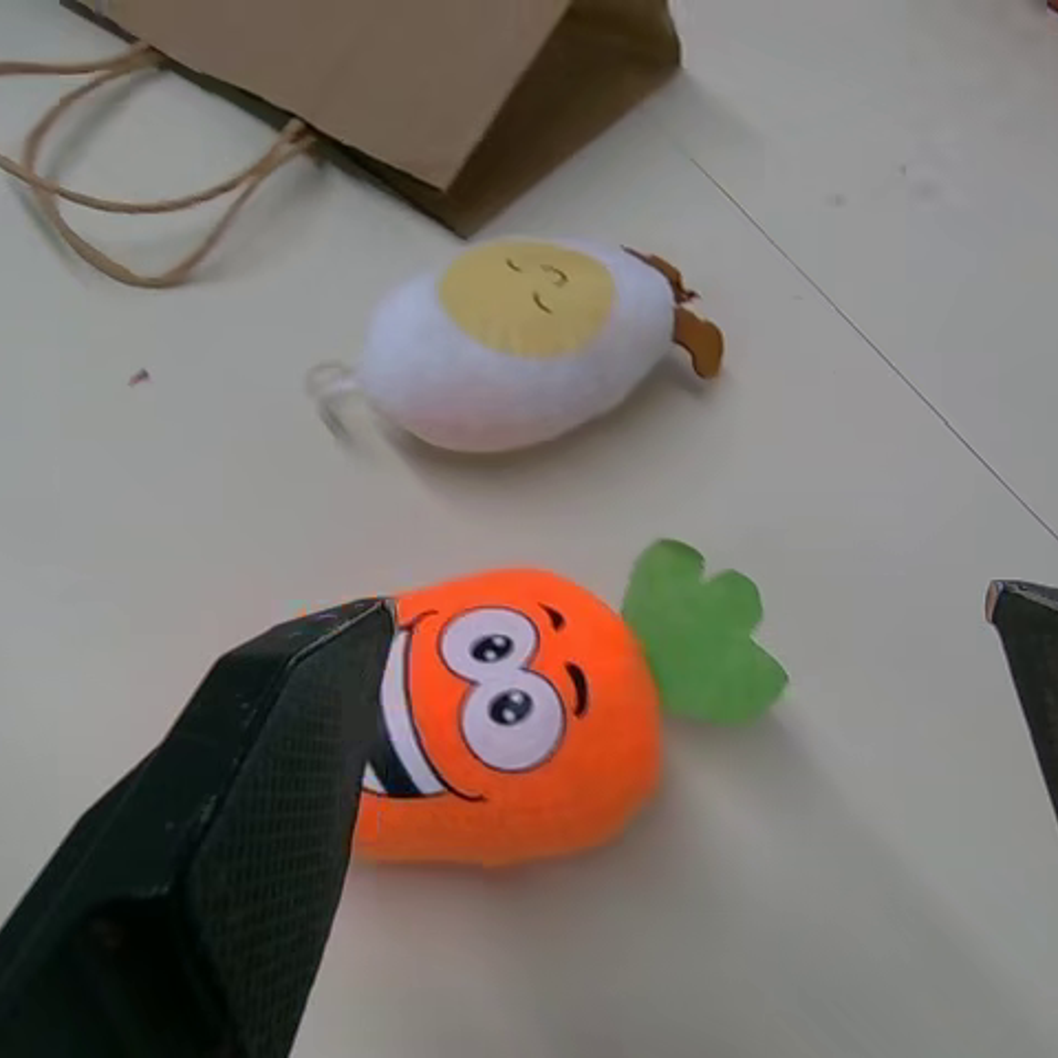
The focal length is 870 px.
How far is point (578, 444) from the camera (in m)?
0.274
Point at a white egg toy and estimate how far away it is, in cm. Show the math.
Pixel: (499, 351)
Edge pixels: (470, 247), (547, 440)
Apparent span = √((547 − 470)² + (440 − 247)²) = 208 px
Physical span ≈ 5.9 cm
Depth = focal length × physical span / apparent span = 870 × 5.9 / 208 = 24.7 cm
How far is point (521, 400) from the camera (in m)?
0.233
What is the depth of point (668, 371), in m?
0.297
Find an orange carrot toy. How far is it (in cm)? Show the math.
Pixel: (523, 699)
Edge pixels: (537, 571), (586, 849)
Apparent span = √((586 − 537)² + (849 − 571)²) = 282 px
Physical span ≈ 6.2 cm
Depth = focal length × physical span / apparent span = 870 × 6.2 / 282 = 19.1 cm
